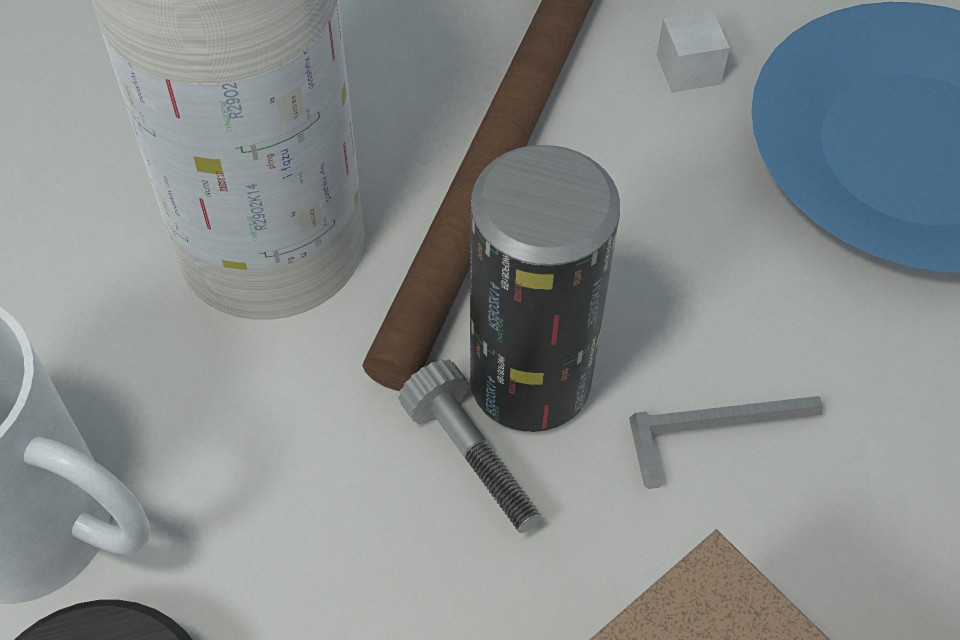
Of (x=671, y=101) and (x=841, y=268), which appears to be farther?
(x=671, y=101)

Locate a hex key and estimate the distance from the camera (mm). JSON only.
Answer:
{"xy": [704, 420], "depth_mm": 552}

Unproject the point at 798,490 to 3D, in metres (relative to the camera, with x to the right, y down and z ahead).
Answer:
(0.134, 0.071, 0.543)

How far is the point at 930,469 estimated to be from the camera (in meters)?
0.55

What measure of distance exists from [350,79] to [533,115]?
102 mm

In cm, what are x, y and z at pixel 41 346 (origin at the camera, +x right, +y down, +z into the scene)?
(-19.5, 1.2, 57.7)

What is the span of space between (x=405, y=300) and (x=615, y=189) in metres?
0.14

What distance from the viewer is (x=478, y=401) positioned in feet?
1.82

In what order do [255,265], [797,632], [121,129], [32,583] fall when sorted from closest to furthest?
1. [797,632]
2. [32,583]
3. [255,265]
4. [121,129]

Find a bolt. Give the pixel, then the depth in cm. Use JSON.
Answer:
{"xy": [443, 405], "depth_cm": 54.0}

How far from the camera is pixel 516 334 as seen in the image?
487 millimetres

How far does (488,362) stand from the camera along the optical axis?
20.38 inches

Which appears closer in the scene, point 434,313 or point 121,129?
point 434,313

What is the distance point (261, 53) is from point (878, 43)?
1.174 feet

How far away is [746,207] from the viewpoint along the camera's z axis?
2.041 feet

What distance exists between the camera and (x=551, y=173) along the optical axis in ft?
1.51

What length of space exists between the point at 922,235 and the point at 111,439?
378 mm

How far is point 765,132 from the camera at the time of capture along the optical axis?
0.62 metres

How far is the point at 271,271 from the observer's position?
0.55 metres
